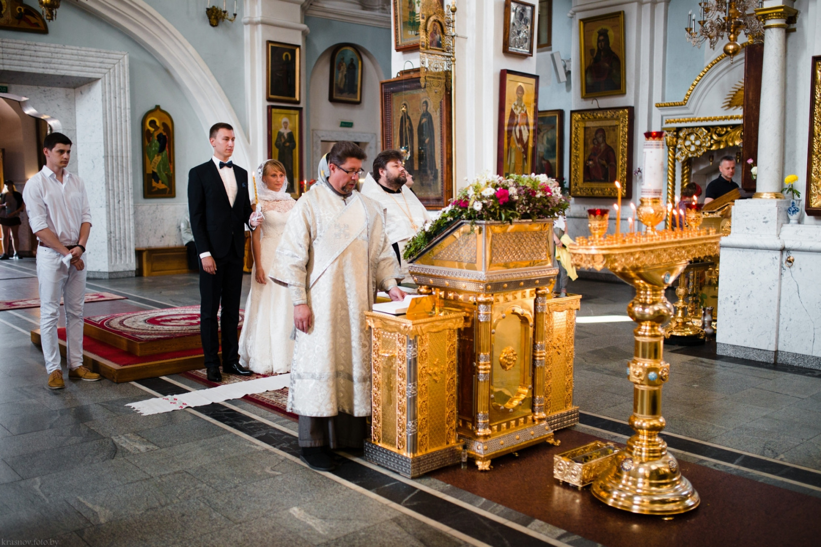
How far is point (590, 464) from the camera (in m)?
3.58
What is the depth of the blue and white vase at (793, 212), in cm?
627.3
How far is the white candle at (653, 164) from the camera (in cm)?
327.3
